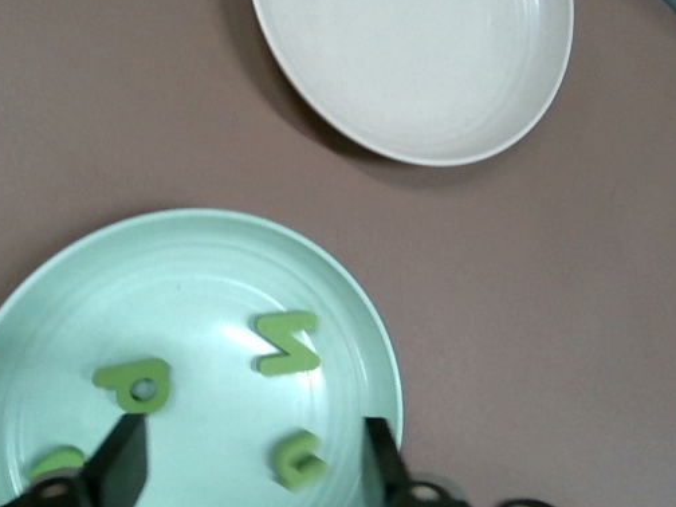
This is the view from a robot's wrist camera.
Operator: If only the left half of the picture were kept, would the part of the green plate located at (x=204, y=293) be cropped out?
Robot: no
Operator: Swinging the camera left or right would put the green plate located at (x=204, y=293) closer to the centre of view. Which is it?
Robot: left
